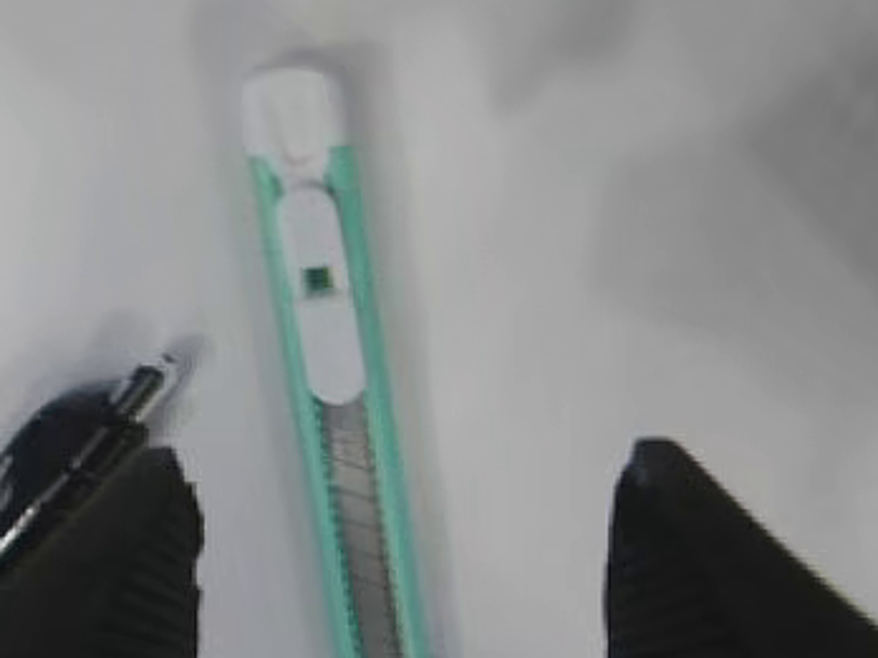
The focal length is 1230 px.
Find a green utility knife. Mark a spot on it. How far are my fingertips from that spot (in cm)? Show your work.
Where the fingertips would meet: pixel (396, 478), depth ≈ 12.1 cm
Green utility knife: pixel (306, 177), depth ≈ 17.8 cm
Ahead = object depth − fingertip depth = 17.8 − 12.1 = 5.7 cm
Right of the fingertips ≈ -1.4 cm
Down from the fingertips ≈ -3.1 cm
Distance = √(ahead² + right² + down²) = √(5.7² + (-1.4)² + (-3.1)²) = 6.6 cm
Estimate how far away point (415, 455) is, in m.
0.20
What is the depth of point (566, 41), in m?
0.19
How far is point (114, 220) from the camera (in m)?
0.19
